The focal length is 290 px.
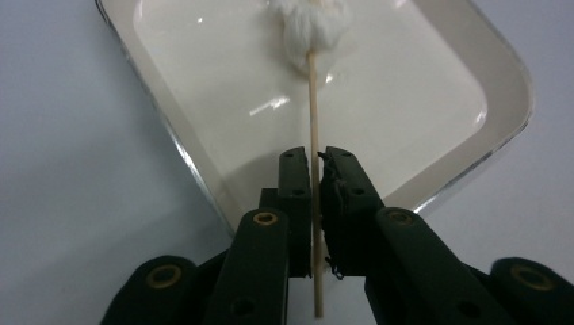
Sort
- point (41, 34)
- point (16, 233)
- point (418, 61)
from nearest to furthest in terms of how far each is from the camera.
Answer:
point (16, 233)
point (41, 34)
point (418, 61)

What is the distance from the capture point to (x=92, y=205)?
0.106 m

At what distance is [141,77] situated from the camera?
0.119 meters

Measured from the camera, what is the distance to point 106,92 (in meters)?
0.119

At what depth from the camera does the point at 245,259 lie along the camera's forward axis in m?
0.057

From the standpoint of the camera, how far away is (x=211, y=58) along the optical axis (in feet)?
0.424

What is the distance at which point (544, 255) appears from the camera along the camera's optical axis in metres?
0.129

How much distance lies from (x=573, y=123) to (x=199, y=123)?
190 millimetres

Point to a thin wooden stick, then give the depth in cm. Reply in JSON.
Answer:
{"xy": [312, 102], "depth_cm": 10.9}

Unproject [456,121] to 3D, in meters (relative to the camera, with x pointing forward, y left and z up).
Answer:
(0.140, -0.081, 0.020)

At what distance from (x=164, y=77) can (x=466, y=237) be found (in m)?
0.145

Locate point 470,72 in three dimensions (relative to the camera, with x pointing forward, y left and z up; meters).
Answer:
(0.148, -0.093, 0.046)

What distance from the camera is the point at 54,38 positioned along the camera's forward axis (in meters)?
0.122

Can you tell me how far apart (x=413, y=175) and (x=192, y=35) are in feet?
0.380

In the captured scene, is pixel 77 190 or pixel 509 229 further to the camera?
pixel 509 229

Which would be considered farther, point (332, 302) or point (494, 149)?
point (494, 149)

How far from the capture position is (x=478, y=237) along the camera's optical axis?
0.127 meters

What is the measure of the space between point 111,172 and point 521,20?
230 mm
